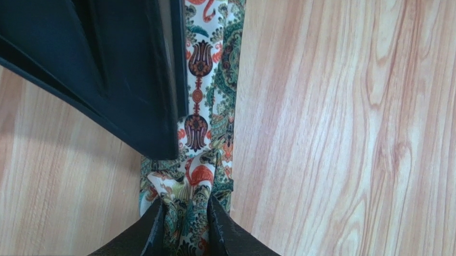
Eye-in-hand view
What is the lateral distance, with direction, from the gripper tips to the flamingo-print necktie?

0.2 cm right.

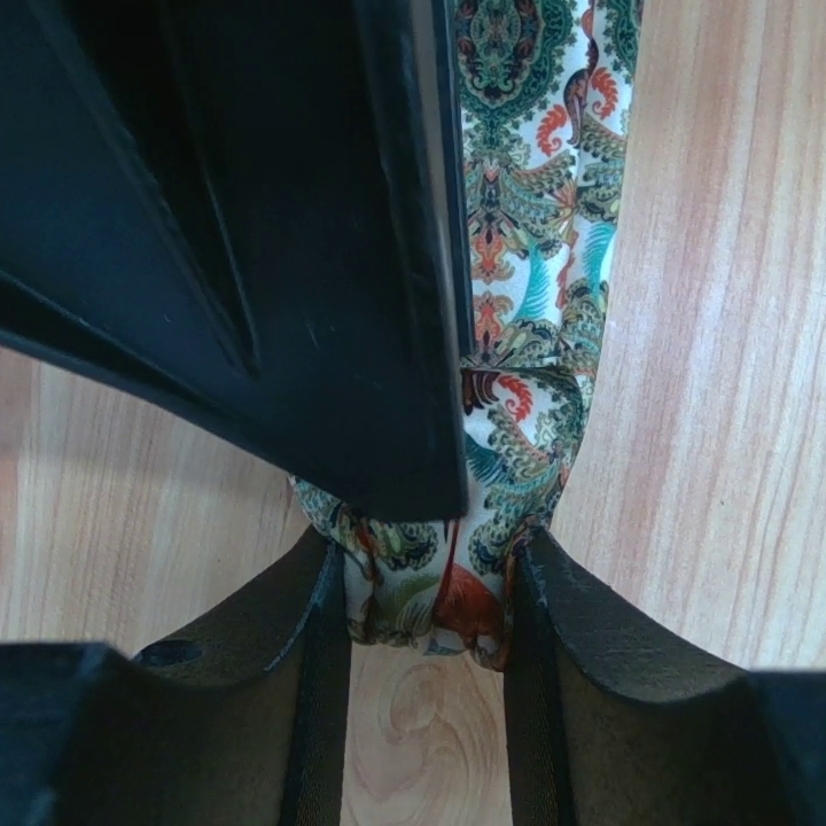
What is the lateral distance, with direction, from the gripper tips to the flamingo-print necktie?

1.7 cm right.

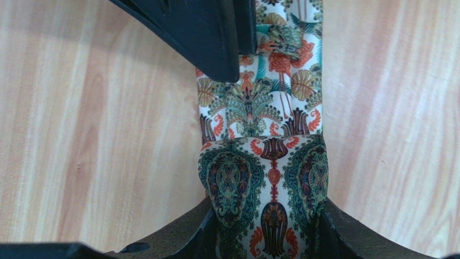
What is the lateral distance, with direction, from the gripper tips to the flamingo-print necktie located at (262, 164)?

0.2 cm left.

